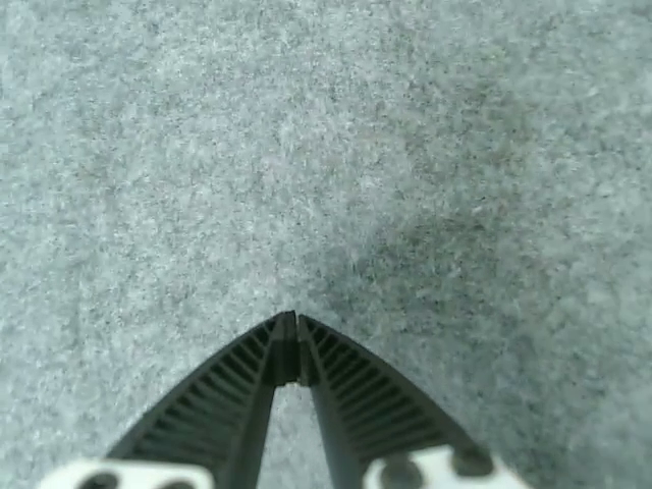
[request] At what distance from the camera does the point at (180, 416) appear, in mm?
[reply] 90 mm
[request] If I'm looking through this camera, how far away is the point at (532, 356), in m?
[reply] 0.157 m
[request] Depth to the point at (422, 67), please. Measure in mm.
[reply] 180 mm
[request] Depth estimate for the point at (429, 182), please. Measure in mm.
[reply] 172 mm
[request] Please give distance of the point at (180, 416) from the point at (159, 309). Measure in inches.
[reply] 3.7 in
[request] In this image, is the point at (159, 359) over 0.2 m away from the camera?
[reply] Nope
